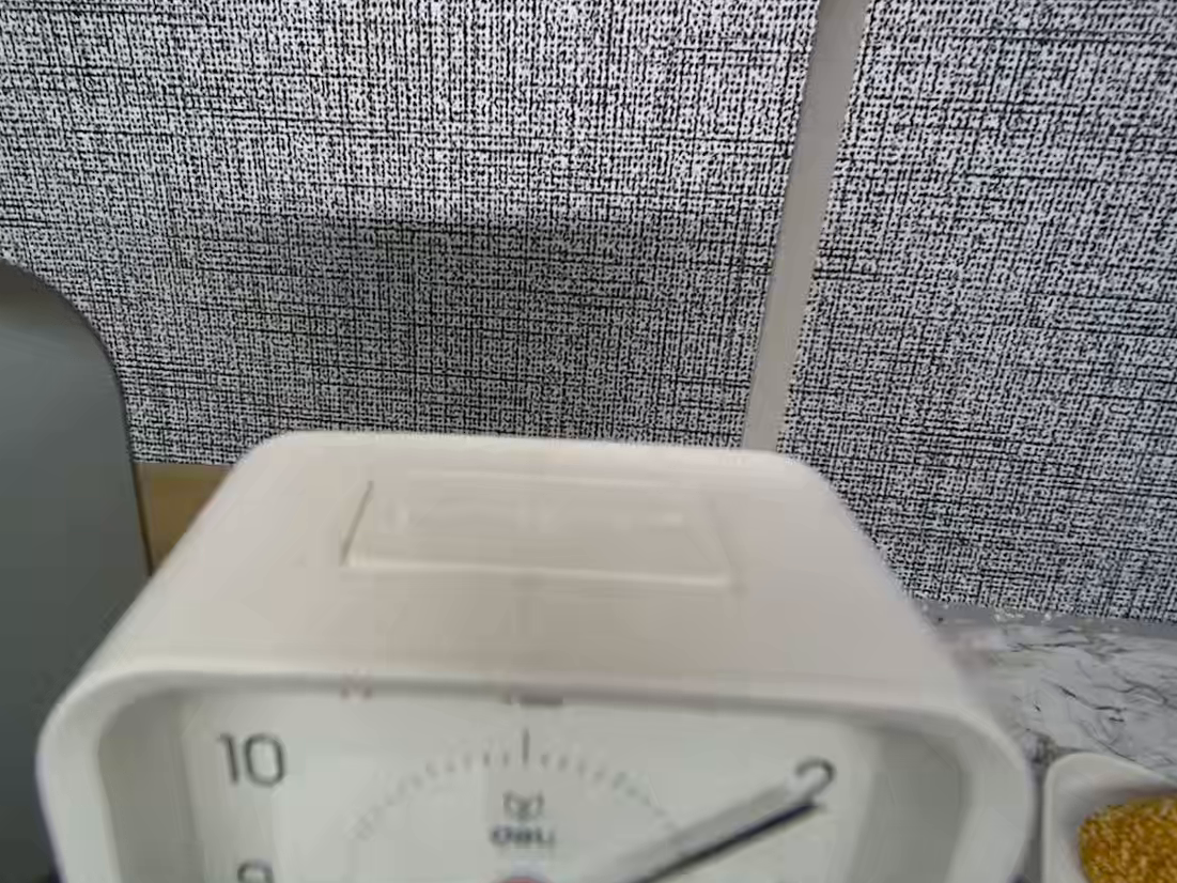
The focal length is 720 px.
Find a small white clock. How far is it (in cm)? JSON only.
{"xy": [527, 757], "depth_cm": 6.4}
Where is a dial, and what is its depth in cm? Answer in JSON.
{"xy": [492, 878], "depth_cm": 6.9}
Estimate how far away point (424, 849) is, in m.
0.07
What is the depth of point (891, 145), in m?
0.37
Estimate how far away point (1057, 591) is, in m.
0.45
